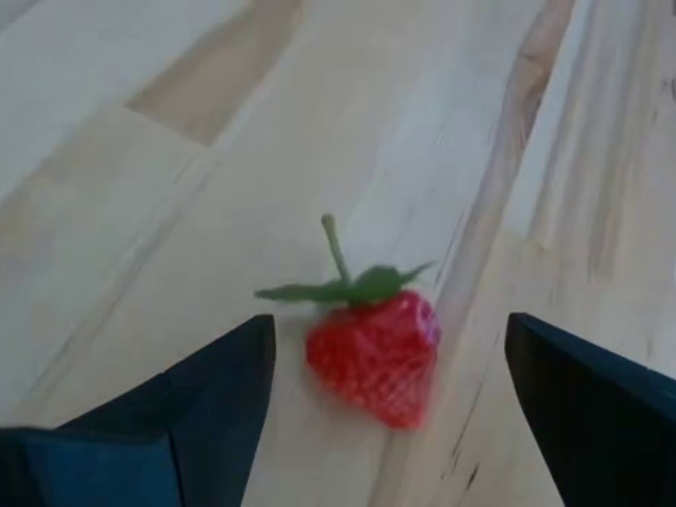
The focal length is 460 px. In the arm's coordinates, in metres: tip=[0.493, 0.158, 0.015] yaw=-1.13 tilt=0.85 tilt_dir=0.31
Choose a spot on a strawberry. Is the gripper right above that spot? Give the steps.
Strawberry: at (375, 338)
Going straight down, the gripper lands at: (400, 335)
Offset right in the picture ≈ -0.008 m
Offset up in the picture ≈ -0.002 m
Picture right, in the arm's axes = (cos(yaw), sin(yaw)) = (cos(-1.13), sin(-1.13)) = (0.427, -0.904)
Picture up, in the arm's axes = (-sin(yaw), cos(yaw)) = (0.904, 0.427)
Move = offset right × picture right + offset up × picture up = -0.008 × (0.427, -0.904) + (-0.002) × (0.904, 0.427) = (-0.005, 0.006) m
Goal = tip + move = (0.493, 0.158) + (-0.005, 0.006) = (0.488, 0.164) m
Length of the move = √((-0.005)² + 0.006²) = 0.008 m
Lined up (within 0.02 m)? 0.008 < 0.02, so yes
